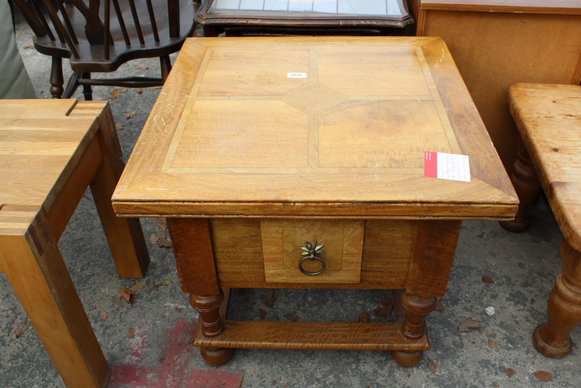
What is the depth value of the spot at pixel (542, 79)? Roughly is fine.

1.38 m

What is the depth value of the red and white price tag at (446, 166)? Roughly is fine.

0.97 m

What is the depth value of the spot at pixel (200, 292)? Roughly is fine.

1.10 m

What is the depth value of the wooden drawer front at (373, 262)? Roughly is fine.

1.06 m

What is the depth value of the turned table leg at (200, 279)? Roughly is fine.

1.08 m

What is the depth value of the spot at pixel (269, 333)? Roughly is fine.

1.18 m

